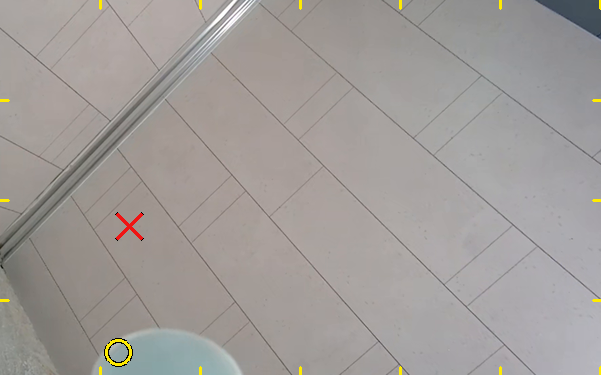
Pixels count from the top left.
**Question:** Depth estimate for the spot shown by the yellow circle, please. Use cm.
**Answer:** 6.9 cm

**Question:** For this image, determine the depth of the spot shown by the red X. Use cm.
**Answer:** 79.9 cm

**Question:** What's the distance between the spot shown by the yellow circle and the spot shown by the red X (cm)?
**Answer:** 78.6 cm

